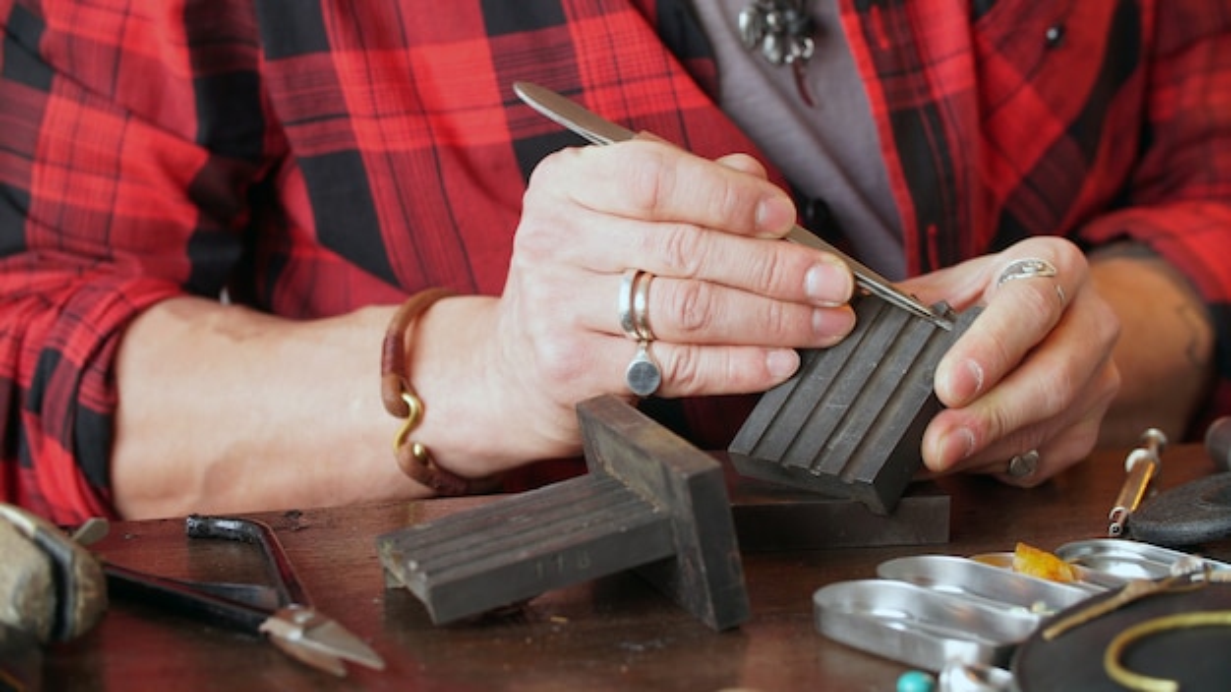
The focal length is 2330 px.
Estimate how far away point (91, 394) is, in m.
0.839
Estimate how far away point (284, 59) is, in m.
0.872
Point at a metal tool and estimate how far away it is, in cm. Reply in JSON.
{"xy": [797, 232], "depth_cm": 71.2}
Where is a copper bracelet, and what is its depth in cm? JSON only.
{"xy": [411, 402], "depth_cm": 79.1}
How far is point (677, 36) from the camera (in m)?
0.863
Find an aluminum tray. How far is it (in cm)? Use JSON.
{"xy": [919, 624], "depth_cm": 58.9}
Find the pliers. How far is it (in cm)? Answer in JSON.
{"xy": [250, 600], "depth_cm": 60.7}
